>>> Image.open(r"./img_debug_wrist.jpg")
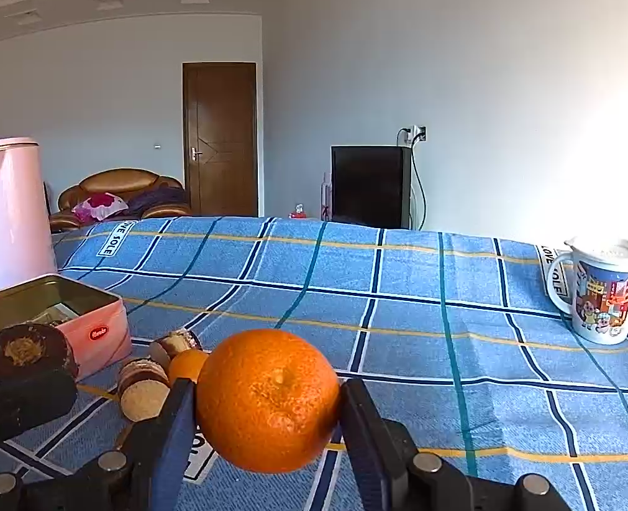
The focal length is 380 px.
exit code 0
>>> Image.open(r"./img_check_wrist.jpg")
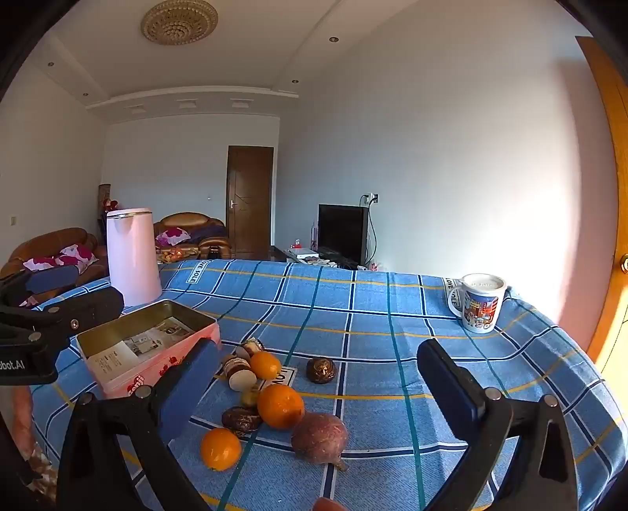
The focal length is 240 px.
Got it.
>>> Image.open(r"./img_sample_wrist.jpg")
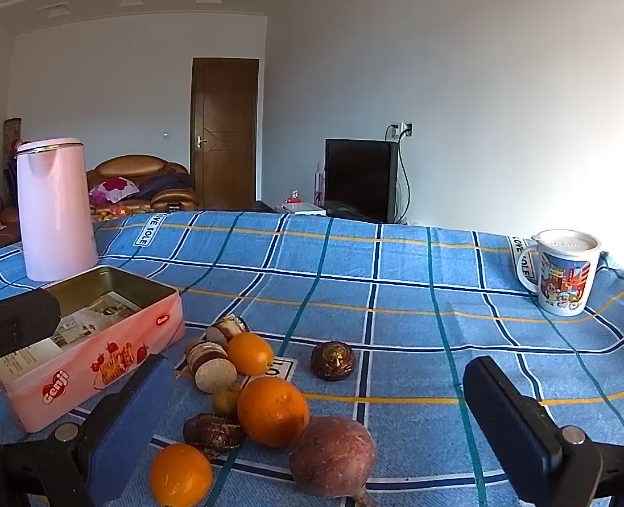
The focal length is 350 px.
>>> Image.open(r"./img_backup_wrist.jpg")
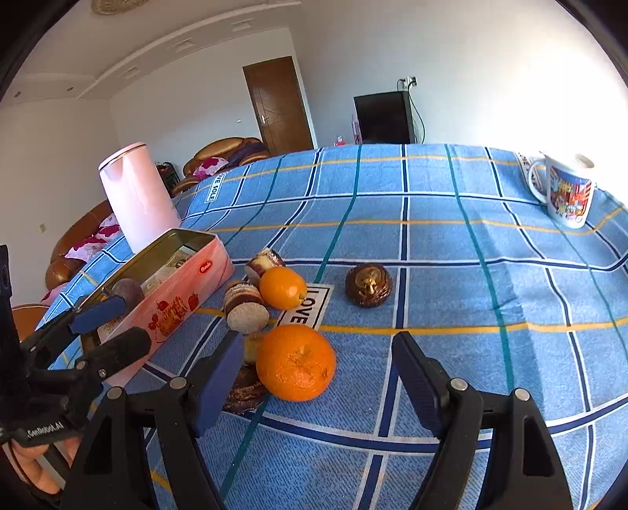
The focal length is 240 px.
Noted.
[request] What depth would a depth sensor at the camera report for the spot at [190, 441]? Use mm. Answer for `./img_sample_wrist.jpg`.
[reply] 181 millimeters
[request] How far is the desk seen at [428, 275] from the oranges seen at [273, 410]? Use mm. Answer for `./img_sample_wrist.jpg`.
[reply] 341 millimeters
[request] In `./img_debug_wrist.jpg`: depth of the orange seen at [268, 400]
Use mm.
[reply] 99 millimeters
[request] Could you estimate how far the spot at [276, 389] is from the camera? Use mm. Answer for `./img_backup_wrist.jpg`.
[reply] 121 millimeters
